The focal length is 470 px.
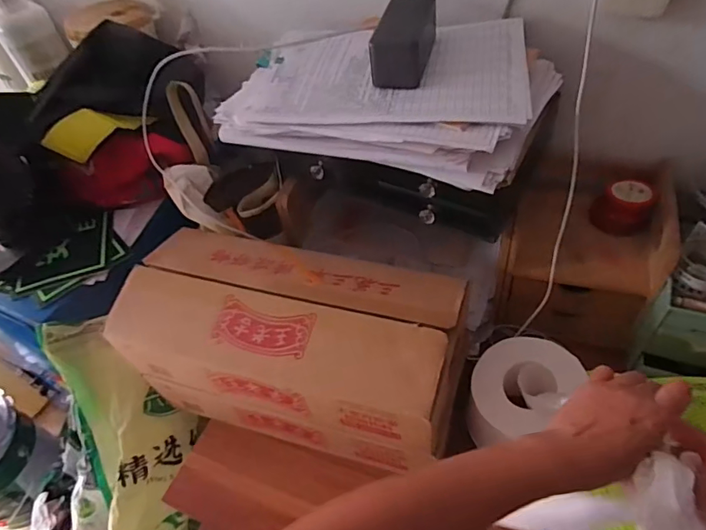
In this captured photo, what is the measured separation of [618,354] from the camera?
26.24 inches

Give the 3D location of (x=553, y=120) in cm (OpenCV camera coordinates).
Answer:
(25.7, -18.1, 60.3)

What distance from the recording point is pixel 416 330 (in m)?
0.47

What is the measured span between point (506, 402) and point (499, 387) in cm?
2.1

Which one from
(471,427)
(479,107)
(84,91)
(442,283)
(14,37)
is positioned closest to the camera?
(479,107)

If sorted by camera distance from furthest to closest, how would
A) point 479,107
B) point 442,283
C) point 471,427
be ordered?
point 471,427, point 442,283, point 479,107

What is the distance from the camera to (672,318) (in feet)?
1.70

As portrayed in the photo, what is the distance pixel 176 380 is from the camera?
59.5 centimetres

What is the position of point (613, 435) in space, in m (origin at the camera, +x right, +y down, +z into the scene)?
(0.188, 0.123, 0.320)

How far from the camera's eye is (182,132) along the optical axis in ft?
2.48

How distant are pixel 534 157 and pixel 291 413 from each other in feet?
1.49

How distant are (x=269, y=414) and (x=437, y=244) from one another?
0.36 m

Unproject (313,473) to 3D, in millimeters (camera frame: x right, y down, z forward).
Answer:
(-49, 264, 579)

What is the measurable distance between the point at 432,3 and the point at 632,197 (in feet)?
1.15

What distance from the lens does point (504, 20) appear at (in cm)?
58.9

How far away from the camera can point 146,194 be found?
749 millimetres

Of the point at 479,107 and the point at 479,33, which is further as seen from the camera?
the point at 479,33

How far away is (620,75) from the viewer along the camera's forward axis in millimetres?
552

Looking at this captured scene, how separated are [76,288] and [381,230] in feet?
1.48

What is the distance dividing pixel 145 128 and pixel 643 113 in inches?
26.41

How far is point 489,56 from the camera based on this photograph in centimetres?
55.2

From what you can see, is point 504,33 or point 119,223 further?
point 119,223
